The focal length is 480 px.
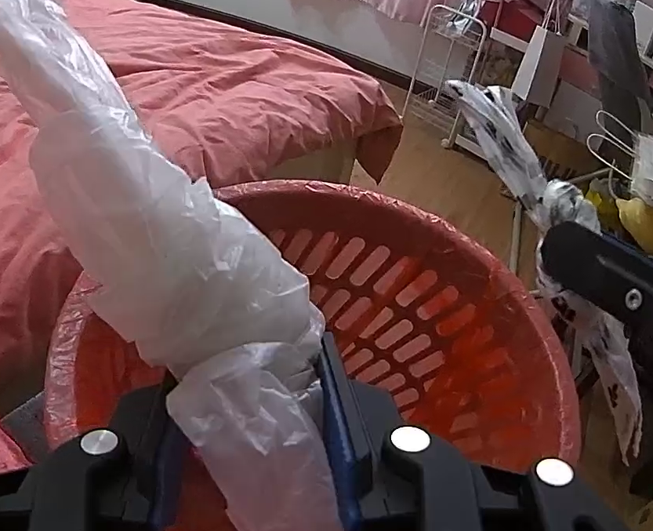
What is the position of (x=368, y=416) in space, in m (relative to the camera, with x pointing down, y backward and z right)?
(0.029, -0.090, 0.009)

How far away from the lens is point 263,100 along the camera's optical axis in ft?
2.935

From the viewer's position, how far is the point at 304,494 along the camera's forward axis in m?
0.089

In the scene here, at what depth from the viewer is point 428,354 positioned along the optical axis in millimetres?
360

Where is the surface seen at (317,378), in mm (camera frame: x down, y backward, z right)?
(24, -103, -2)

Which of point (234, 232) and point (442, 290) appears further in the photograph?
point (442, 290)

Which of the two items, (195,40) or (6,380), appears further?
(195,40)

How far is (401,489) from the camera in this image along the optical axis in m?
0.075

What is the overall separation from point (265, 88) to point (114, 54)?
0.411 metres

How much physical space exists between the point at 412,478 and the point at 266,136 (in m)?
0.821

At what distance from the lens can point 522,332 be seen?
283 mm

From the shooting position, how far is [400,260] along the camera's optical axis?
13.49 inches

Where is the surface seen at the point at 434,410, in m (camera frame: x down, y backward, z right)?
(0.111, -0.356, 0.085)

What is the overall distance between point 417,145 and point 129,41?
1.266 m

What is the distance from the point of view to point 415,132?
2.053m

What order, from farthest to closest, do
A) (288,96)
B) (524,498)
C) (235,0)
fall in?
(235,0)
(288,96)
(524,498)

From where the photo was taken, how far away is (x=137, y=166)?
0.252 feet

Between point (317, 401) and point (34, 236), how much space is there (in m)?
0.586

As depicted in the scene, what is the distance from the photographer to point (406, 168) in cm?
182.5

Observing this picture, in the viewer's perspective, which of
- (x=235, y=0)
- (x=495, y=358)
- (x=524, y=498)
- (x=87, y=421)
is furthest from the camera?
(x=235, y=0)

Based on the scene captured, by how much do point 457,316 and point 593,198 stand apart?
4.981 feet

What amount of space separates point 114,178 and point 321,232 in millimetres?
269

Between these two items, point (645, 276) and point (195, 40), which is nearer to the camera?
point (645, 276)
